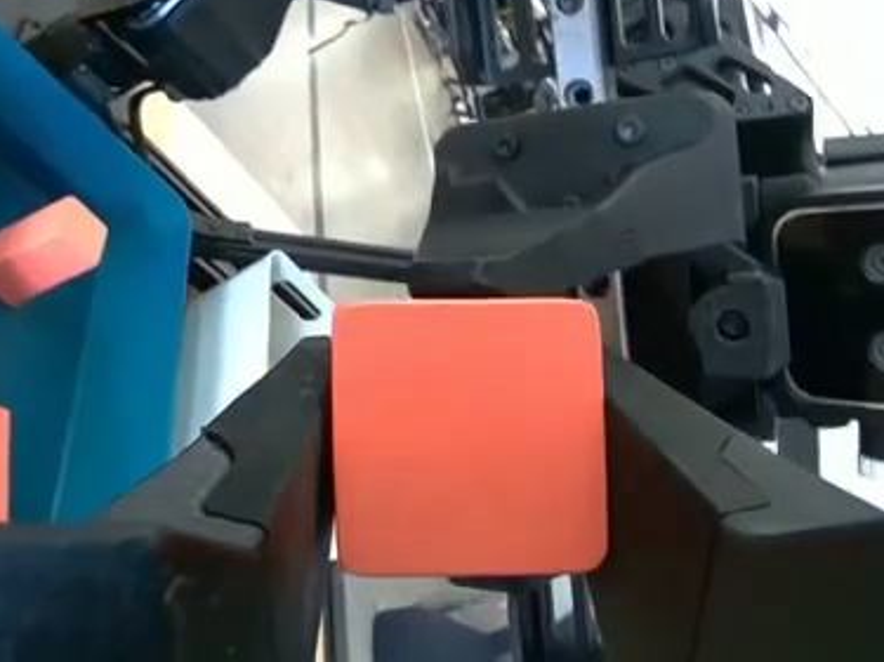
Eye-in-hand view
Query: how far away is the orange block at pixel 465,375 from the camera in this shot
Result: Approximately 85 millimeters.
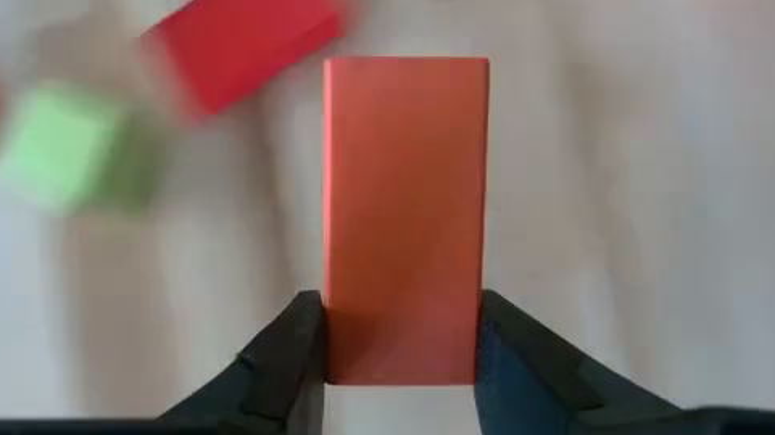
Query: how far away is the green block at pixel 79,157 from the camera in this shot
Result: Approximately 148 millimeters.
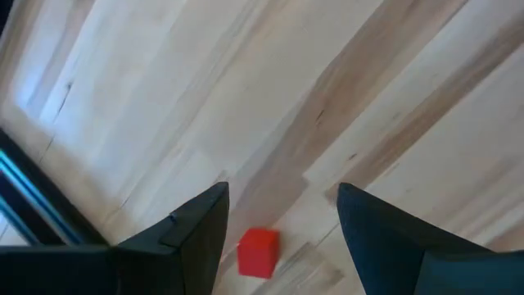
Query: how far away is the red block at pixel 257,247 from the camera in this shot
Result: Approximately 216 millimeters.
